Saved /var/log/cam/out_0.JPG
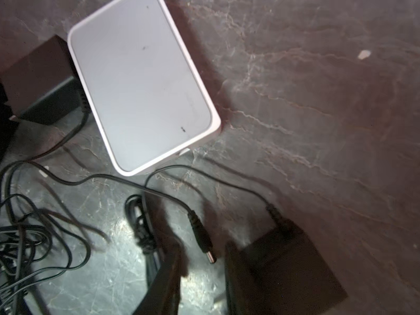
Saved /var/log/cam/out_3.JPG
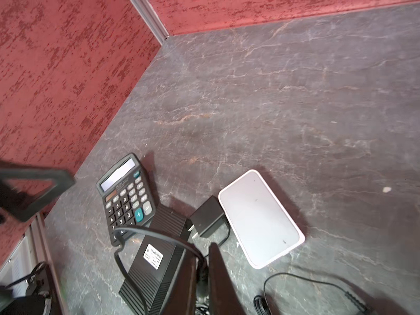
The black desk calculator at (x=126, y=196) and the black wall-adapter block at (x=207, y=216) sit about 0.197 metres from each other.
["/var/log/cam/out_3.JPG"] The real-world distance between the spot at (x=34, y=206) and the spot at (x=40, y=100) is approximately 0.490 metres.
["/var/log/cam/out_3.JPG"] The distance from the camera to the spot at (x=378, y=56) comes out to 0.271 metres.
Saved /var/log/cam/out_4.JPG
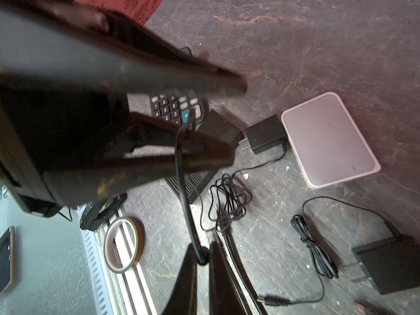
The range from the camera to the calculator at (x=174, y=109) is 0.344 metres.
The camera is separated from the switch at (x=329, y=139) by 0.222 metres.
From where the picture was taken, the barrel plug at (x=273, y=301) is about 0.225 metres away.
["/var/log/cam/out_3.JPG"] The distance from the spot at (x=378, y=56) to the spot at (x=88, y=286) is 0.618 metres.
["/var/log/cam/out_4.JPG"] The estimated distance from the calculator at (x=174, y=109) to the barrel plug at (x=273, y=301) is 0.315 metres.
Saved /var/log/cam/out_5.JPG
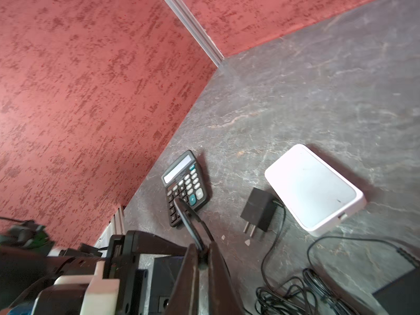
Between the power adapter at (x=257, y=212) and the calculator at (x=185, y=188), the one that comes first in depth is the power adapter.
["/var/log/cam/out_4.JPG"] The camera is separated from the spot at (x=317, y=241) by 0.213 metres.
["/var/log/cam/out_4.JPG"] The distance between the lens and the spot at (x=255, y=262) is 0.245 metres.
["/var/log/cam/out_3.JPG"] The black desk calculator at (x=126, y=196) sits 0.360 metres from the camera.
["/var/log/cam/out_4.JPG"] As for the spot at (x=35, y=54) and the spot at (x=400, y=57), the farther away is the spot at (x=400, y=57).
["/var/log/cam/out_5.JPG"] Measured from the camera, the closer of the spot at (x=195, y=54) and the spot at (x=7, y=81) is the spot at (x=7, y=81).
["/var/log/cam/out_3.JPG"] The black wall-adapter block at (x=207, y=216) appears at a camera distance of 0.262 metres.
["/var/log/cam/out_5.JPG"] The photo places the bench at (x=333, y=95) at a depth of 0.299 metres.
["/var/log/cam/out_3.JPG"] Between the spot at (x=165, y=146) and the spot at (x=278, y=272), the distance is 0.300 metres.
